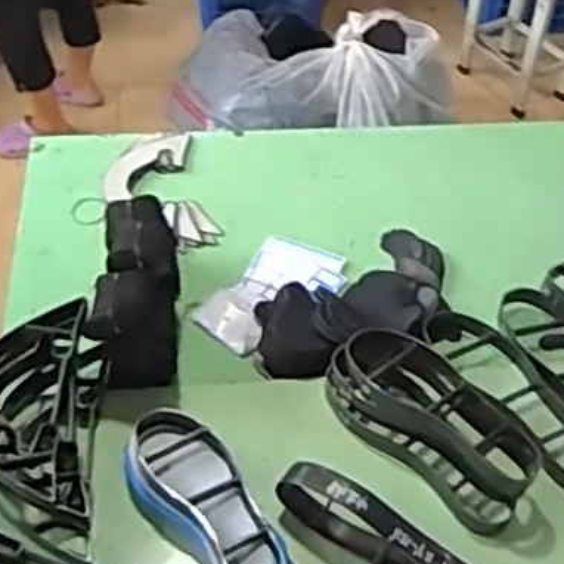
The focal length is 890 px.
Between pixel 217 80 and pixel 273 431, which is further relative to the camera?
pixel 217 80

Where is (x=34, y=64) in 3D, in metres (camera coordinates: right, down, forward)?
(-0.628, -0.555, 2.296)

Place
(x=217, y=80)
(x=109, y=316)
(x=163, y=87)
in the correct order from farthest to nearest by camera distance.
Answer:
(x=163, y=87) → (x=217, y=80) → (x=109, y=316)

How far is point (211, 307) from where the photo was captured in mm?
1192

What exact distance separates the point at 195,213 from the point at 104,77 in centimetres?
164.3

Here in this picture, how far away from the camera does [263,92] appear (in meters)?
2.247

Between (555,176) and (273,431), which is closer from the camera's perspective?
(273,431)

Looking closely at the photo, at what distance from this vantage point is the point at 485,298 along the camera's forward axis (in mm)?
1250

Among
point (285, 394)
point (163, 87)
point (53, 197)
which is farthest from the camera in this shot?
point (163, 87)

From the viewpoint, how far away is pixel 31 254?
4.180ft

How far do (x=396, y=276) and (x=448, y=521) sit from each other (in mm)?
380

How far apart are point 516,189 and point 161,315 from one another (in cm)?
64.3

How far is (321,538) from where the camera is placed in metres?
0.955

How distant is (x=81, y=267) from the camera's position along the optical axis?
4.157ft

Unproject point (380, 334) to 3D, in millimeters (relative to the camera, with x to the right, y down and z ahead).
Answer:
(118, 63, 1061)

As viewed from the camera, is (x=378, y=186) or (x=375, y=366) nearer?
(x=375, y=366)

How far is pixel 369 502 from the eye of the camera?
0.922 m

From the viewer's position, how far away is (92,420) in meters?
1.040

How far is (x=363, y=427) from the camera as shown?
3.447 feet

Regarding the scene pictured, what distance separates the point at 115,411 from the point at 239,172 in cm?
47.3

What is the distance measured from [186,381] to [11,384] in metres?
0.210

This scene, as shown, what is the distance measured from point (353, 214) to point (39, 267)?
46.1cm

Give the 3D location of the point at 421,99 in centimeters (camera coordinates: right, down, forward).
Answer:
(38.1, -49.7, 240.0)
